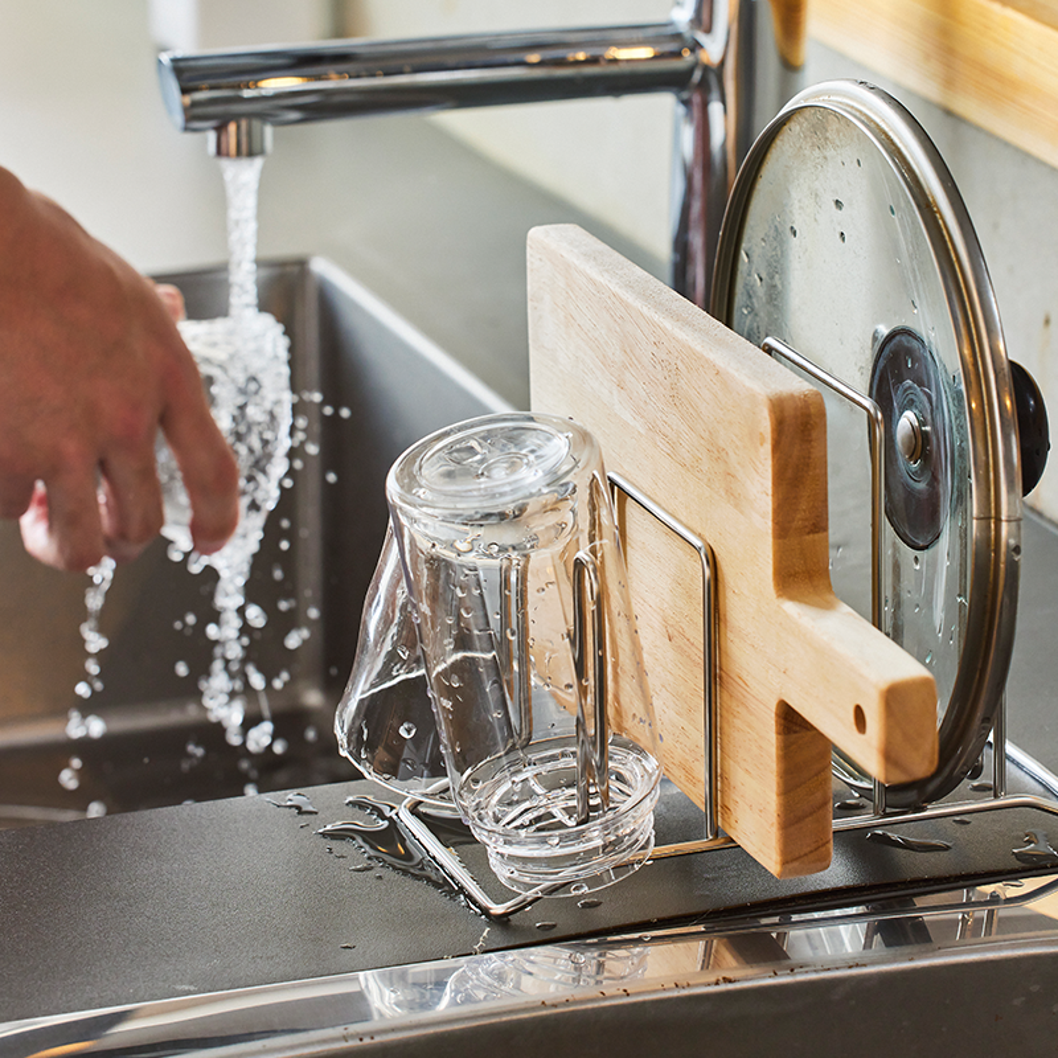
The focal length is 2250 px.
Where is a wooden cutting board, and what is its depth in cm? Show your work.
Location: (757, 537)
Edges: (582, 230), (825, 865)
Size in pixels = sqrt((825 - 582)^2 + (865 - 230)^2) = 680 px
True size ≈ 19.9 cm
Depth = focal length * true size / size in pixels = 2250 * 19.9 / 680 = 65.8 cm
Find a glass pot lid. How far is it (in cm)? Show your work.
Location: (923, 363)
Edges: (817, 87), (976, 759)
Size in pixels = sqrt((976 - 817)^2 + (759 - 87)^2) = 691 px
True size ≈ 21.2 cm
Depth = focal length * true size / size in pixels = 2250 * 21.2 / 691 = 69.0 cm
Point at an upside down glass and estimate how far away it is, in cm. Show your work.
Location: (515, 651)
Edges: (467, 425), (566, 889)
Size in pixels = sqrt((566 - 467)^2 + (889 - 425)^2) = 474 px
True size ≈ 14.4 cm
Depth = focal length * true size / size in pixels = 2250 * 14.4 / 474 = 68.4 cm
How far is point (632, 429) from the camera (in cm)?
71.0
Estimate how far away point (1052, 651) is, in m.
0.88
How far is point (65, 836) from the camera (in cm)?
76.6
